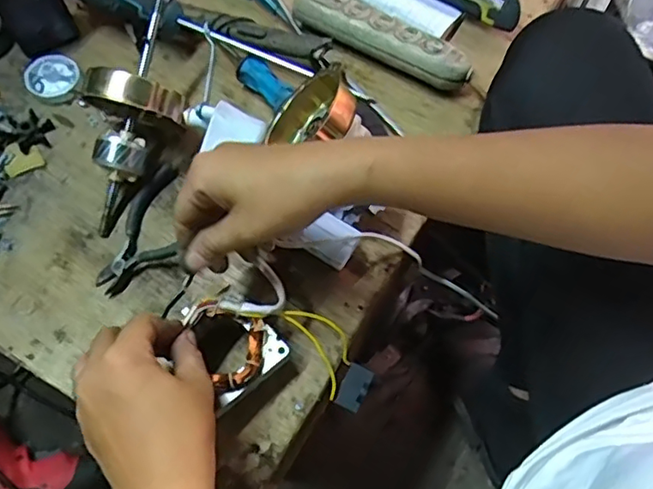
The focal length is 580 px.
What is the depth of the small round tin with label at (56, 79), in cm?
52.2
